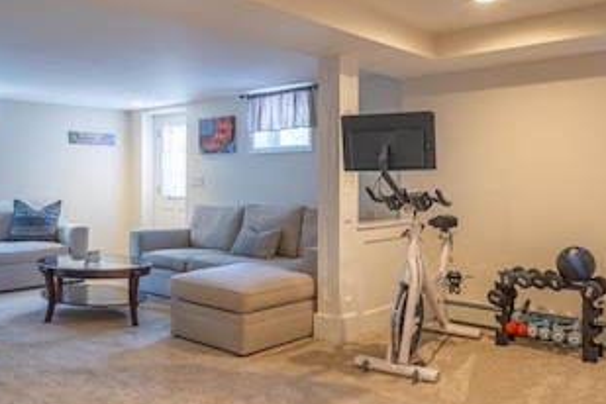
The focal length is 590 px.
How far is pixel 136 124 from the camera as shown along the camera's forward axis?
8431 mm

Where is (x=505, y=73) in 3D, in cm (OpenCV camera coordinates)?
(155, -99, 447)

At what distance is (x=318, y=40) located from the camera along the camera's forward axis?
375 centimetres

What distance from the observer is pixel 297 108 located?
20.0 feet

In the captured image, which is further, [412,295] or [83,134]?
[83,134]

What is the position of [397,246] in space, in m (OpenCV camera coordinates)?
(0.77, 0.36, 4.81)

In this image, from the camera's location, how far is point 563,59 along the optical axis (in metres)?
4.17

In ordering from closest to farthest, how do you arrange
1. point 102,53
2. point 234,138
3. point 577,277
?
1. point 577,277
2. point 102,53
3. point 234,138

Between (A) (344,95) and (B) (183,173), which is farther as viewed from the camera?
(B) (183,173)

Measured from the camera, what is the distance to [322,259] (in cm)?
436

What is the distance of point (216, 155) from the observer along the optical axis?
7.27 m

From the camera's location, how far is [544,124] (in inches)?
169

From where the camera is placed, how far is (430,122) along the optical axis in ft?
11.5

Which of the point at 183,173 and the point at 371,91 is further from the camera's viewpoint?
the point at 183,173

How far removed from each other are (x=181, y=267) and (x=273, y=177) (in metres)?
1.50

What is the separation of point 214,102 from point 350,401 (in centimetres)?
494

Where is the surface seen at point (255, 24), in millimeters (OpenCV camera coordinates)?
(-264, -1017, 3395)

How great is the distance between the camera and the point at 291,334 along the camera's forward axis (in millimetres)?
4218

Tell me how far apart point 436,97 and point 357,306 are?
1860 mm

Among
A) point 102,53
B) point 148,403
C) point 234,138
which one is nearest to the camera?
point 148,403

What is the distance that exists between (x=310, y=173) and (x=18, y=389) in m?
3.61

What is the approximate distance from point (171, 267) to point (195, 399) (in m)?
2.84

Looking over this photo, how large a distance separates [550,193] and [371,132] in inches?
59.2
